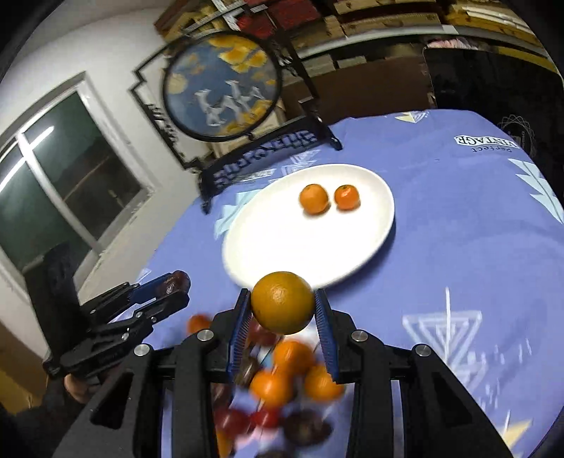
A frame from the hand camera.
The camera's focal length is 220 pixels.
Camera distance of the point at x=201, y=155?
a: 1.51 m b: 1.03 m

a

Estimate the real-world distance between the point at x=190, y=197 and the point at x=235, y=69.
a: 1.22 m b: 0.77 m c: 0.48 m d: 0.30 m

a

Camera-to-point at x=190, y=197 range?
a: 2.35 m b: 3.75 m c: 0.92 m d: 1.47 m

d

